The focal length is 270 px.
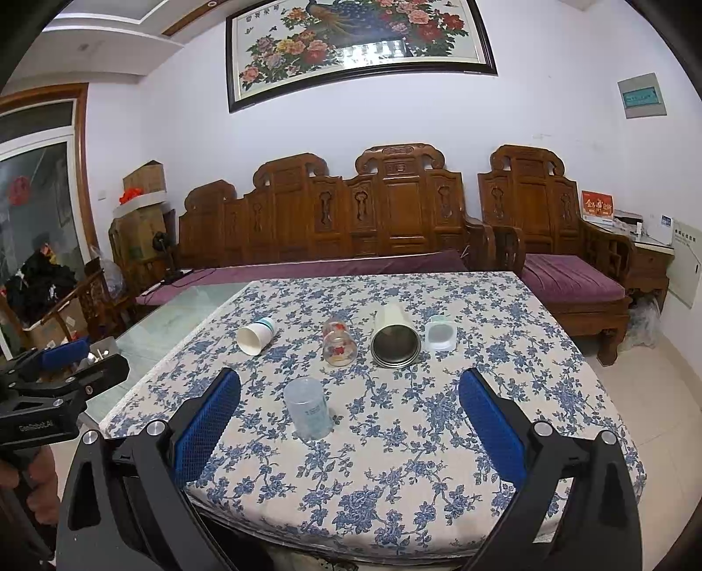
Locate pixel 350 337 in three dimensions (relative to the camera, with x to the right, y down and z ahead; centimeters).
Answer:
(0.1, 7.8, 50.5)

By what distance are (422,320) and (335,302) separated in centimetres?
26.1

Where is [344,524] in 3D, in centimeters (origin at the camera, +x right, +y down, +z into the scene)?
(-0.6, 26.1, 22.7)

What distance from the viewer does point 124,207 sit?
1508 mm

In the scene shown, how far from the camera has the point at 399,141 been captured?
1396 millimetres

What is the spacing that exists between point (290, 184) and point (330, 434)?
1583mm

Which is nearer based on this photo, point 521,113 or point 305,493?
point 305,493

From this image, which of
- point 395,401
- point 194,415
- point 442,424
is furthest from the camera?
point 395,401

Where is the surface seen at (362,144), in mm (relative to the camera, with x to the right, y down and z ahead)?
(78, -915, 1448)

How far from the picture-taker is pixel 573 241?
1.21 m

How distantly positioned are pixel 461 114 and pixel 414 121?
0.980 ft

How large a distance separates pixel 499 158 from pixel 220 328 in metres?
1.64

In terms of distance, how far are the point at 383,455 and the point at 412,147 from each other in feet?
5.04

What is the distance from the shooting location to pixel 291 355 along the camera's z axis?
559 millimetres

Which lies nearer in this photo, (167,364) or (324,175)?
(167,364)

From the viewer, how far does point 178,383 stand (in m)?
0.48

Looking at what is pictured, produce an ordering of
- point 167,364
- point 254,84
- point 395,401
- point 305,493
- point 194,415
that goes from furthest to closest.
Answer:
point 254,84, point 167,364, point 395,401, point 305,493, point 194,415

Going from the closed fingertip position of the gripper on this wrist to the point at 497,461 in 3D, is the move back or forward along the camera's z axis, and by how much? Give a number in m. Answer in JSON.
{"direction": "back", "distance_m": 0.060}

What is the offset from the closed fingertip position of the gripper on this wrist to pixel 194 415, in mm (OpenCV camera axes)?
(-55, 5, -54)

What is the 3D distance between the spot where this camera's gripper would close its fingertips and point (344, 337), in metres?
0.38

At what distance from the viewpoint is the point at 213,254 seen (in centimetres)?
184.5

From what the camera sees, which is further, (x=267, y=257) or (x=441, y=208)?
(x=267, y=257)

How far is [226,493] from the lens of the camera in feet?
0.86

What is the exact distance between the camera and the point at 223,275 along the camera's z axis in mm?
1597

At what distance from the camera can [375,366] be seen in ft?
1.63

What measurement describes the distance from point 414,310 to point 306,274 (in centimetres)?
84.3

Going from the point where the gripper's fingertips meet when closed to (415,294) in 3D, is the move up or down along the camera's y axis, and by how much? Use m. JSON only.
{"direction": "up", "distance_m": 0.041}
